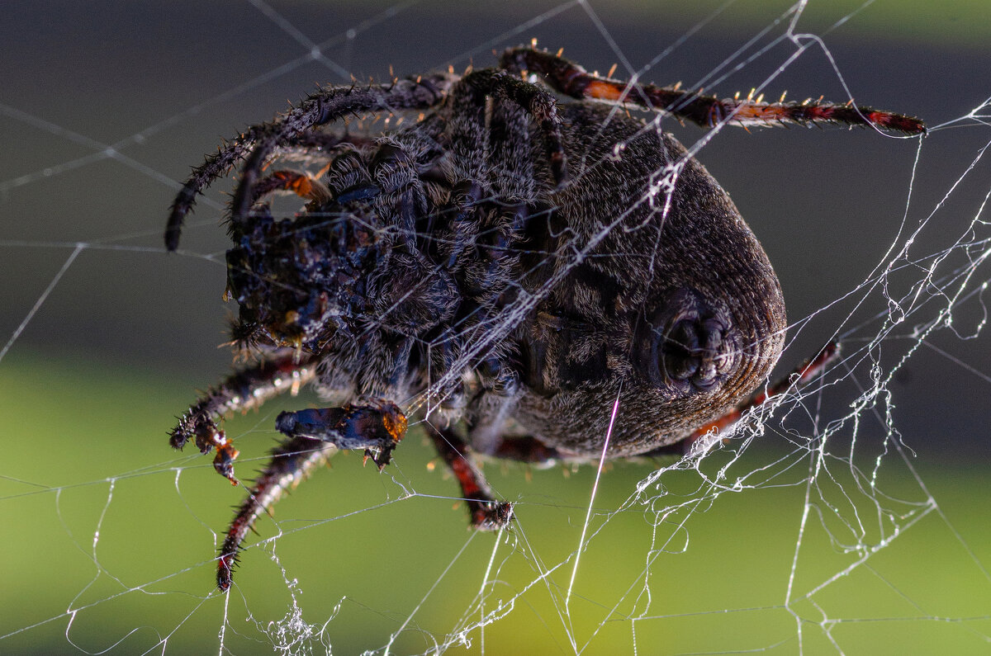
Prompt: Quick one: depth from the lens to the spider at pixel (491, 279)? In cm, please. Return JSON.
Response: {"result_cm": 2.3}

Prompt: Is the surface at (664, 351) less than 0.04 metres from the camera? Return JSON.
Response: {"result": true}

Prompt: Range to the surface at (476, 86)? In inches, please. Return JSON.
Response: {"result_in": 0.9}

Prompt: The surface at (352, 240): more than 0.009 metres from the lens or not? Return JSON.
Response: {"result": true}

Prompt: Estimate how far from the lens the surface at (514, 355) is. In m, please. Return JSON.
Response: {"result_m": 0.024}

